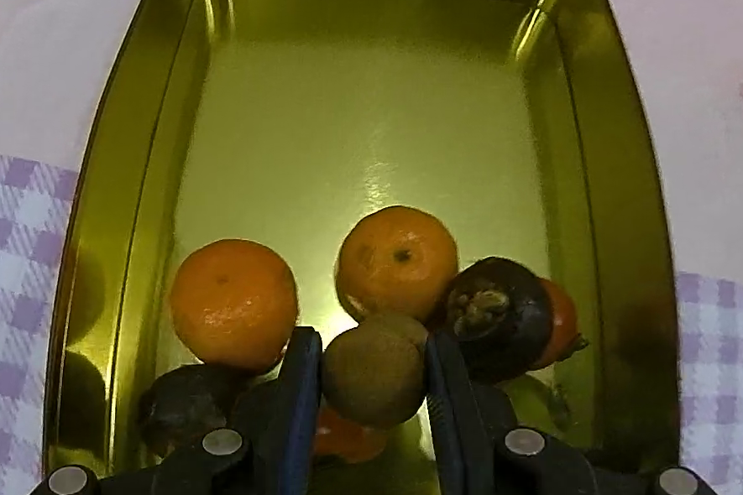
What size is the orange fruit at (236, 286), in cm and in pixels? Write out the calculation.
Actual span ≈ 3.7 cm
Edges: (219, 363), (248, 240)
Span in the image = √((248 - 219)² + (363 - 240)²) = 126 px
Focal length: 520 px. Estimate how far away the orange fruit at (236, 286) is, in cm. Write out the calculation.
Distance = focal length × actual span / span in the image = 520 × 3.7 / 126 = 15.3 cm
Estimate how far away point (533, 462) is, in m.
0.070
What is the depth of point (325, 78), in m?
0.202
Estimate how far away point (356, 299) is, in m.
0.156
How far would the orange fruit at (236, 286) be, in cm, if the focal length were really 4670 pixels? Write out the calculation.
Distance = focal length × actual span / span in the image = 4670 × 3.7 / 126 = 137.1 cm
